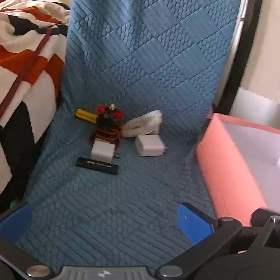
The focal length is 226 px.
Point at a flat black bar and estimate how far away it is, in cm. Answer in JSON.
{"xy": [97, 165], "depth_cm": 40.9}
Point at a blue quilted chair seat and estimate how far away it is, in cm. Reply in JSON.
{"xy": [106, 209], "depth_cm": 35.0}
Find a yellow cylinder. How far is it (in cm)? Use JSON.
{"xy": [86, 114], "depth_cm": 49.4}
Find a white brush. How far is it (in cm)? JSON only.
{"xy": [143, 122], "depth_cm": 47.7}
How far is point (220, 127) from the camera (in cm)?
42.5
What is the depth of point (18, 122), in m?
0.350
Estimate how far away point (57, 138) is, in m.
0.455
